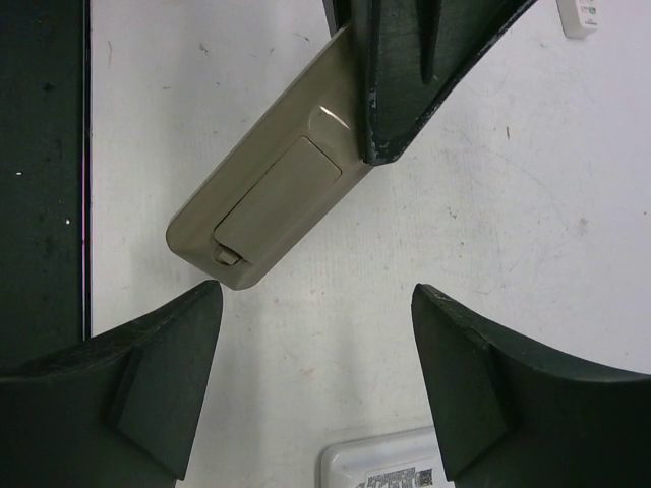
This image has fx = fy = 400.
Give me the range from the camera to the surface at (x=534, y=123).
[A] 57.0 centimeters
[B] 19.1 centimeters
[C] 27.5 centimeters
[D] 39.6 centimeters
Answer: [D] 39.6 centimeters
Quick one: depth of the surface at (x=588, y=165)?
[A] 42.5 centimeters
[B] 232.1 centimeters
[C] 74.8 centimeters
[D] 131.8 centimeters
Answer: [A] 42.5 centimeters
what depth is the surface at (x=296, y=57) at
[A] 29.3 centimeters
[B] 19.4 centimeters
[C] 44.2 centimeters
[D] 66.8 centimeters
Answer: [A] 29.3 centimeters
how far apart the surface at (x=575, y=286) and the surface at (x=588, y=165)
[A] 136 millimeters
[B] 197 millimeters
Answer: [A] 136 millimeters
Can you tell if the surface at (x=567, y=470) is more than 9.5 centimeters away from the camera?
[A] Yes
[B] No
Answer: [B] No
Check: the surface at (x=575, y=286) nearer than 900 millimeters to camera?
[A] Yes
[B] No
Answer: [A] Yes
